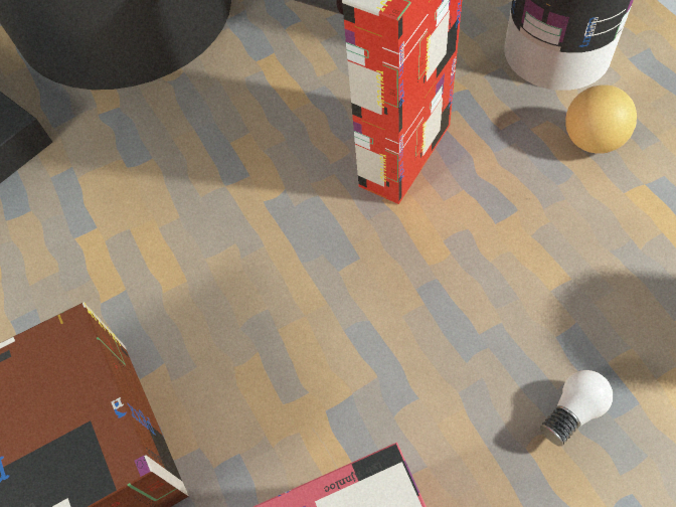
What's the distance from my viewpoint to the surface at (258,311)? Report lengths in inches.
18.1 in.

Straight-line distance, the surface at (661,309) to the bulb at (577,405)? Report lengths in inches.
4.1 in.

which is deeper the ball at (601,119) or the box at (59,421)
The ball.

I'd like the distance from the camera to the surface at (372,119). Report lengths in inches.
16.8 in.

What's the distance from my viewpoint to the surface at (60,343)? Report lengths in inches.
15.1 in.

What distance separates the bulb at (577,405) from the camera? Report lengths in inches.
15.2 in.

